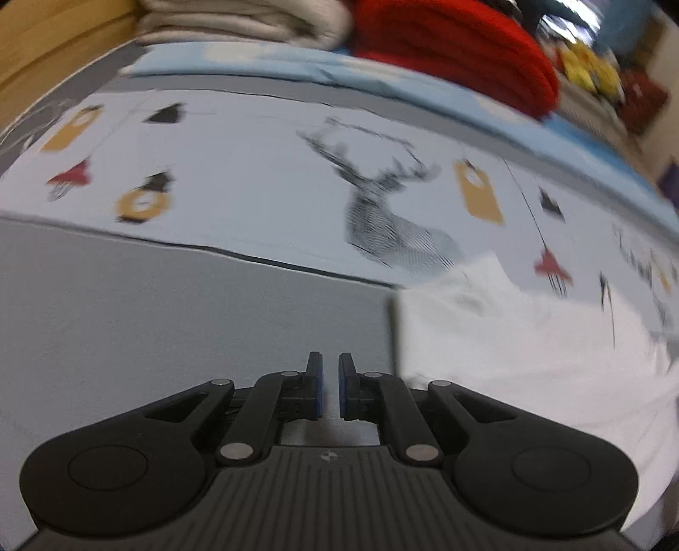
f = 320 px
depth reading for point (x=596, y=208)	492 mm.
point (x=121, y=290) or point (x=194, y=428) in front	Point (x=194, y=428).
viewer distance to point (x=425, y=132)	457 mm.
point (x=525, y=160)–point (x=194, y=428) distance	671 mm.
